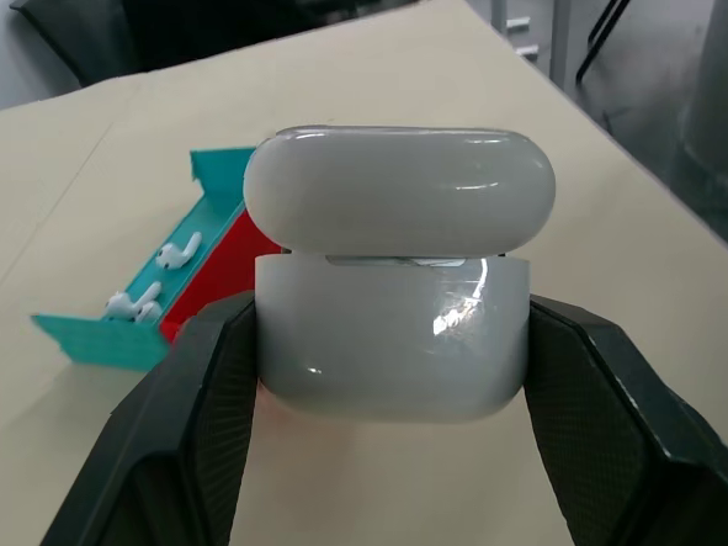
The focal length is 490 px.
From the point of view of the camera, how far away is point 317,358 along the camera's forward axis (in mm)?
84

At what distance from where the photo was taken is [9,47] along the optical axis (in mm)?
936

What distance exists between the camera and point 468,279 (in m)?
0.085

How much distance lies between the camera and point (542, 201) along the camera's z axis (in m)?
0.081

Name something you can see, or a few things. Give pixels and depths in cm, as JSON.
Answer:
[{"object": "lid", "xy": [400, 192], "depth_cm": 7.9}, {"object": "white case", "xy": [393, 338], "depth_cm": 8.3}]

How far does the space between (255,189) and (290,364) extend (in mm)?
31

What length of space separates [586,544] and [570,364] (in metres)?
0.026

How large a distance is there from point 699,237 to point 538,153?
9.02 inches

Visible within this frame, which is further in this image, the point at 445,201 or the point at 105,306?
the point at 105,306

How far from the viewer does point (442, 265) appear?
8.5 centimetres

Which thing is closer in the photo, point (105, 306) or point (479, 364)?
point (479, 364)

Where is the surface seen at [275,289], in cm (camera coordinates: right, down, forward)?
(-1.6, 0.3, 8.8)

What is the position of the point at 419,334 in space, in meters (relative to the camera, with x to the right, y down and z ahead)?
(0.009, 0.010, 0.083)

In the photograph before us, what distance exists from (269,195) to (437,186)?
2.7 cm

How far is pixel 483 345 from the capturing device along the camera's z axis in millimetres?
84

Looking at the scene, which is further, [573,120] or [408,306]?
[573,120]

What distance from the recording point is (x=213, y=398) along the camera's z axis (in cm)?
6.7

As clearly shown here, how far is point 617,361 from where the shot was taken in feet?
0.225
